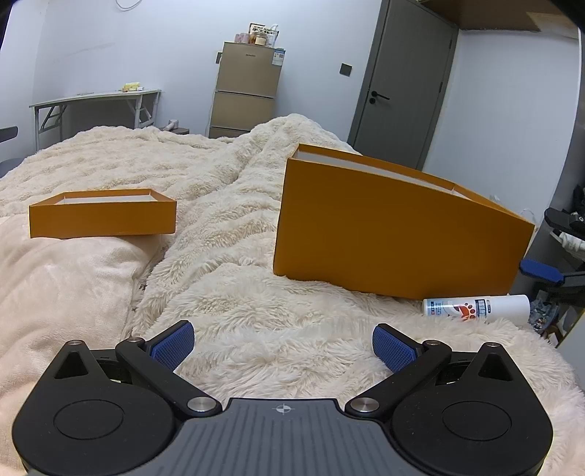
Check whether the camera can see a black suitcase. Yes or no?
no

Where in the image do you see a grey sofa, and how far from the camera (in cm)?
not in frame

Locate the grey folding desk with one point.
x=94, y=100

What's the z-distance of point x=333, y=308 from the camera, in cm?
19.8 centimeters

